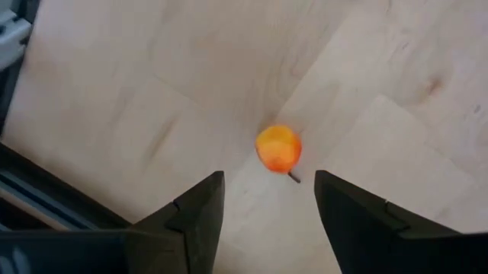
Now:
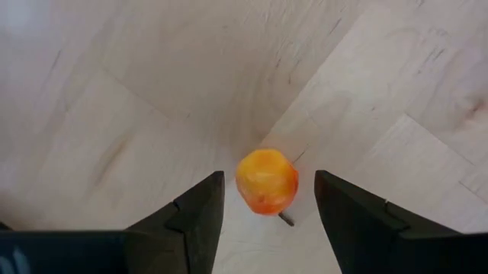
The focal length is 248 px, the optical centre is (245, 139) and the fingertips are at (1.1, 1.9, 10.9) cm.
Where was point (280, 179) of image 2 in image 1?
[288, 146]
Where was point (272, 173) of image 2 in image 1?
[282, 143]
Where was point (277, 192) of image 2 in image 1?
[287, 155]
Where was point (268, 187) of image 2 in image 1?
[280, 152]
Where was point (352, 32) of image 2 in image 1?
[338, 34]
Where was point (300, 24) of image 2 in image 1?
[298, 30]
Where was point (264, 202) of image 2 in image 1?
[277, 163]
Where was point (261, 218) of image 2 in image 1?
[274, 177]
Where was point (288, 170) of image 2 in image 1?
[294, 140]
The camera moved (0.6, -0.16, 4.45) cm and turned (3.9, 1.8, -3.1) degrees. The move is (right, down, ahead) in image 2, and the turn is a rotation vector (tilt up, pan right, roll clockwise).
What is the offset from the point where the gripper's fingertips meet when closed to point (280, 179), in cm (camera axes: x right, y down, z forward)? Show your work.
Same point in image 1: (288, 146)
Lens distortion: small
Without the rotation = (288, 146) rotated by (-3.9, -1.8, 3.1) degrees = (279, 165)
Parallax in y = 165 - 179 = -14 px
Pixels from centre = 165 - 139 = 26 px
Depth = (focal length * move down - pixels from centre * move ahead) / parallax = (248 * (-0.16) - 26 * 4.45) / (-14) = (-39.68 - 115.7) / (-14) = -155.38 / (-14) = 11.1 cm
Right of the camera = (x - centre x) * depth / focal length = (280 - 245) * 11.1 / 248 = 1.6 cm
Down from the camera = (y - centre y) * depth / focal length = (179 - 139) * 11.1 / 248 = 1.8 cm
From the fingertips = (right, down, depth) - fingertips = (1.6, 1.8, 11.1) - (1.1, 1.9, 10.9) = (0.5, -0.1, 0.2) cm
Between the fingers? yes
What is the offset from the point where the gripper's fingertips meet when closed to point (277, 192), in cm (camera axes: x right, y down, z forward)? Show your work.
Same point in image 1: (287, 155)
Lens distortion: small
Without the rotation = (287, 155) rotated by (-3.9, -1.8, 3.1) degrees = (278, 174)
Parallax in y = 174 - 192 = -18 px
Pixels from centre = 174 - 139 = 35 px
Depth = (focal length * move down - pixels from centre * move ahead) / parallax = (248 * (-0.16) - 35 * 4.45) / (-18) = (-39.68 - 155.75) / (-18) = -195.43 / (-18) = 10.9 cm
Right of the camera = (x - centre x) * depth / focal length = (277 - 245) * 10.9 / 248 = 1.4 cm
Down from the camera = (y - centre y) * depth / focal length = (192 - 139) * 10.9 / 248 = 2.3 cm
From the fingertips = (right, down, depth) - fingertips = (1.4, 2.3, 10.9) - (1.1, 1.9, 10.9) = (0.3, 0.4, 0.0) cm
Between the fingers? yes
